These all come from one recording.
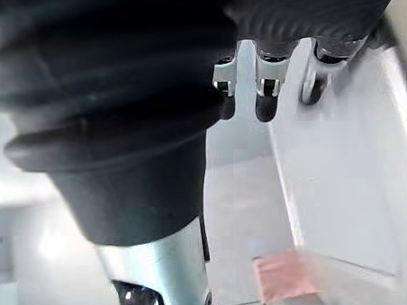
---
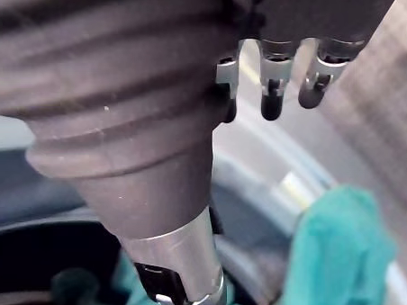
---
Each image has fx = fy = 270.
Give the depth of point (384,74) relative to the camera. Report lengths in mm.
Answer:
367 mm
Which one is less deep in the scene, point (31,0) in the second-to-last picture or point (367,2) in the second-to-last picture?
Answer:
Point (31,0) in the second-to-last picture
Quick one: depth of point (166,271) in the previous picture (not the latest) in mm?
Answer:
68 mm
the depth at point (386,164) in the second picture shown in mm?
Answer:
400 mm
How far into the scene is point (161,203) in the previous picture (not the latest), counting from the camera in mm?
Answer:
62 mm
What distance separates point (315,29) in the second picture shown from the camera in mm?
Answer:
78 mm
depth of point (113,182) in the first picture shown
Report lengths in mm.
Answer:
66 mm
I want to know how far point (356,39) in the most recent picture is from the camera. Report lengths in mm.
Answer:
89 mm
